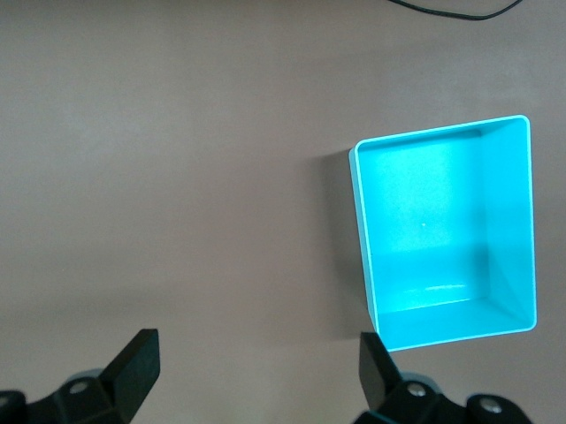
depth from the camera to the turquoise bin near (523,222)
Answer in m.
approx. 0.508 meters
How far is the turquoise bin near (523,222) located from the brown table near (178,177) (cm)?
approx. 54.5 centimeters
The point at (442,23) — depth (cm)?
approx. 53.7 centimeters
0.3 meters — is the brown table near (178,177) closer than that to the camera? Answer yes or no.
no
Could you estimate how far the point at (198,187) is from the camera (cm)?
approx. 57.7 centimeters
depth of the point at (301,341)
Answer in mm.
approx. 626 millimeters
